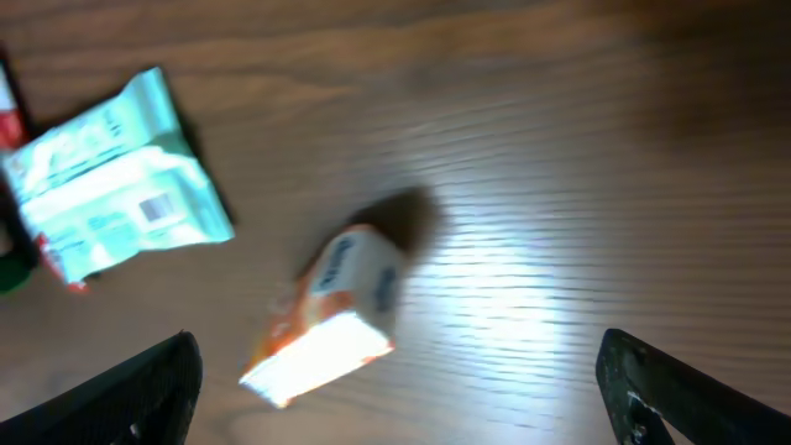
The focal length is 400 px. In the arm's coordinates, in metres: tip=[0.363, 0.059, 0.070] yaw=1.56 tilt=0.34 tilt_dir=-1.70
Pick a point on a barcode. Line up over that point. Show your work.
Barcode: at (157, 209)
Where the gripper would land: (458, 234)
Offset right in the picture ≈ -0.148 m
Offset up in the picture ≈ -0.003 m
Picture right, in the arm's axes = (cos(yaw), sin(yaw)) = (cos(1.56), sin(1.56)) = (0.011, 1.000)
Picture up, in the arm's axes = (-sin(yaw), cos(yaw)) = (-1.000, 0.011)
Move = offset right × picture right + offset up × picture up = -0.148 × (0.011, 1.000) + (-0.003) × (-1.000, 0.011) = (0.001, -0.148) m
Goal = tip + move = (0.363, 0.059) + (0.001, -0.148) = (0.364, -0.089) m
Distance to move = √(0.001² + (-0.148)²) = 0.148 m
Lined up to begin with (within 0.02 m)? 0.148 ≥ 0.02, so no
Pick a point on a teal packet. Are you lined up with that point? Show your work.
Teal packet: at (114, 189)
Where the gripper would land: (458, 234)
Offset right in the picture ≈ -0.171 m
Offset up in the picture ≈ 0.006 m
Picture right, in the arm's axes = (cos(yaw), sin(yaw)) = (cos(1.56), sin(1.56)) = (0.011, 1.000)
Picture up, in the arm's axes = (-sin(yaw), cos(yaw)) = (-1.000, 0.011)
Move = offset right × picture right + offset up × picture up = -0.171 × (0.011, 1.000) + 0.006 × (-1.000, 0.011) = (-0.008, -0.171) m
Goal = tip + move = (0.363, 0.059) + (-0.008, -0.171) = (0.355, -0.112) m
Distance to move = √((-0.008)² + (-0.171)²) = 0.171 m
Lined up (within 0.02 m)? 0.171 ≥ 0.02, so no
